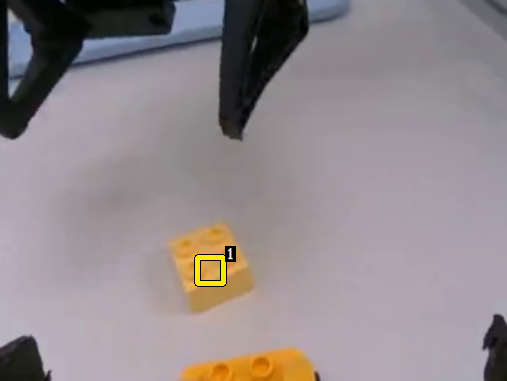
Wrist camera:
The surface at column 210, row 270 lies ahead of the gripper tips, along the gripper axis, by 10.9 cm.
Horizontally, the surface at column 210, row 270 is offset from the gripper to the left.
